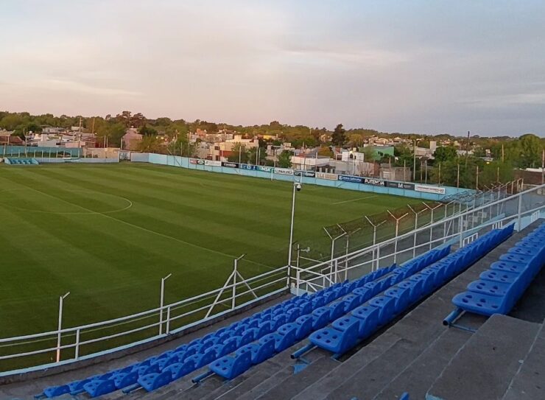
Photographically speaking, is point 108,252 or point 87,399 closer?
point 87,399

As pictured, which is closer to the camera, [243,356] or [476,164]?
[243,356]

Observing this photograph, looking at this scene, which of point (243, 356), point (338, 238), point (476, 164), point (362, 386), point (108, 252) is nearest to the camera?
point (362, 386)

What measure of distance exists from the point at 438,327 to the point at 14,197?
106 ft

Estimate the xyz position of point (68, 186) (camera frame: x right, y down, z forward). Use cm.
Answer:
(-1619, -111, 3916)

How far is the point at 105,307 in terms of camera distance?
12.9 m

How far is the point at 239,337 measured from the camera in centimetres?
743

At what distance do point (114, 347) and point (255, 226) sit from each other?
50.3ft

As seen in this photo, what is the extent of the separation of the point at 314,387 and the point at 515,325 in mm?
1656

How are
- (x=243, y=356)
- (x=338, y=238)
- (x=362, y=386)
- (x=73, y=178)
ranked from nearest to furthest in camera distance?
(x=362, y=386) → (x=243, y=356) → (x=338, y=238) → (x=73, y=178)

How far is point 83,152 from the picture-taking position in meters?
78.4

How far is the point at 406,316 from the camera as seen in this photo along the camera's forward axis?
5.40 meters

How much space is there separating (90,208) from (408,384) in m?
27.9

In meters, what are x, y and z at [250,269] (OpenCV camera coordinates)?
(-0.79, 2.46, 17.31)

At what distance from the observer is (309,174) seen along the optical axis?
5294 cm

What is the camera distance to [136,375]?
725cm

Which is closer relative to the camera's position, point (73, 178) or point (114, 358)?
point (114, 358)

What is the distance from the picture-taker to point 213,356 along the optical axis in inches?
274

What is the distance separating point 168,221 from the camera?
85.4ft

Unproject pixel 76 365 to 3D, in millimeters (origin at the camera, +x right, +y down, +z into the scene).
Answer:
(-3620, 3068, 9117)

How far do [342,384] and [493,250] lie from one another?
591 cm

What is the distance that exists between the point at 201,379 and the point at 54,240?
16.5 m

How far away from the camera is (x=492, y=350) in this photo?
3416 millimetres
